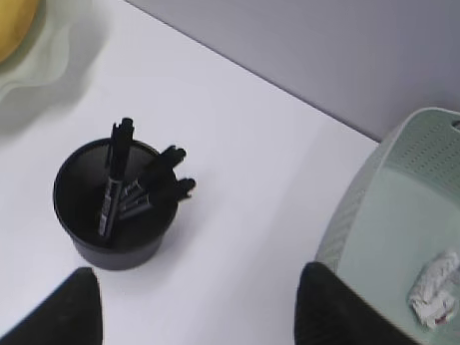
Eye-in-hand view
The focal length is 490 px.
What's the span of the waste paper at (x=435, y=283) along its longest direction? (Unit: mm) It's 70 mm long.
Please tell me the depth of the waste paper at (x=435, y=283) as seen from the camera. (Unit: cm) Somewhere near 43.2 cm.
